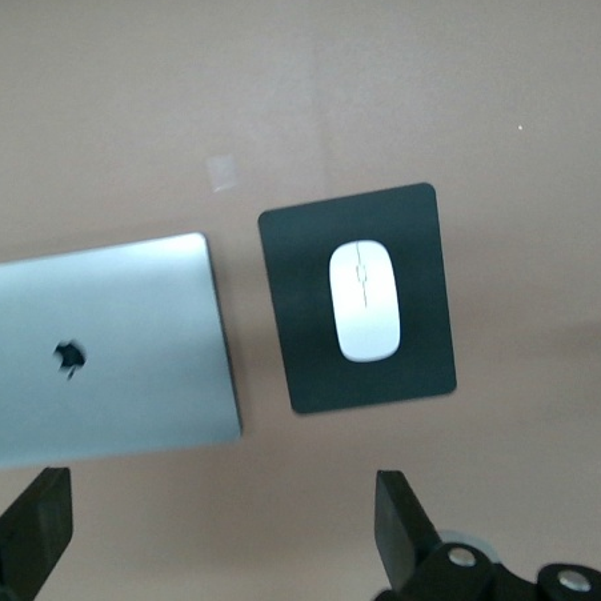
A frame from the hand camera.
> After turning this image a quarter turn clockwise, is the mouse above or below the silver laptop?
below
> On a crowded shelf, which would be harder to squeeze into a gap, the silver laptop or the mouse?
the silver laptop
> Would recording the width of the mouse in place of the width of the silver laptop underestimate or overestimate the true width of the silver laptop?
underestimate
> Someone sharing the camera's viewpoint is told to glance toward the silver laptop. With 12 o'clock straight ahead, should they glance nearer 9 o'clock or 3 o'clock?
9 o'clock
